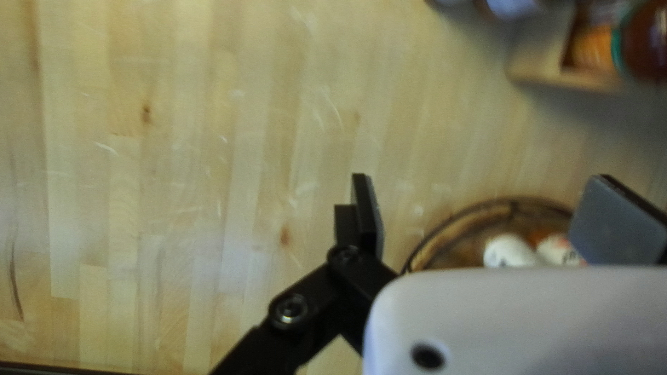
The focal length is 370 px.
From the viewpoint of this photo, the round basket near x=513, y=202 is 36.7 centimeters away.
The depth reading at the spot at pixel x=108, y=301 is 39.3 centimeters.
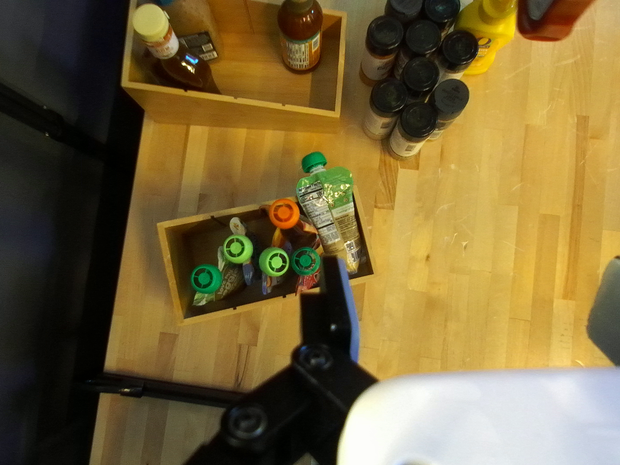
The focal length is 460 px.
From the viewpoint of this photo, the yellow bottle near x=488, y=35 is 57.3 centimeters away.
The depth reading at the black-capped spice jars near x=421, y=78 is 56.4 centimeters.
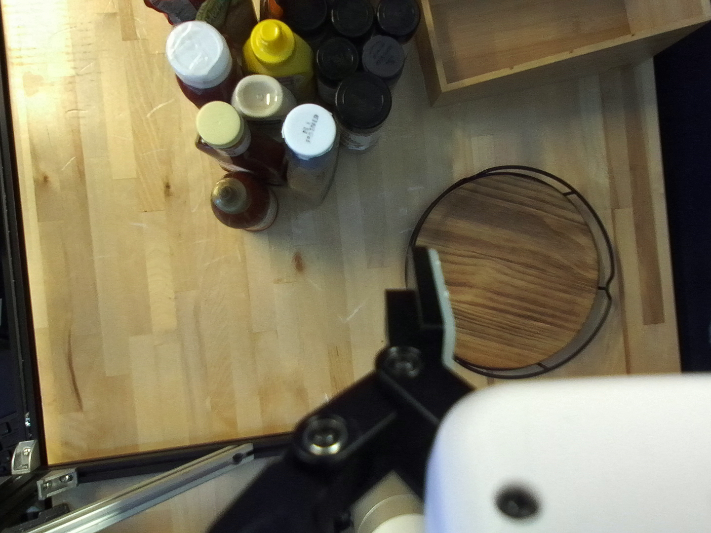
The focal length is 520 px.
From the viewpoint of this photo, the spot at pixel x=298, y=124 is 40.5 centimeters away.
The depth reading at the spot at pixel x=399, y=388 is 9.9 centimeters.
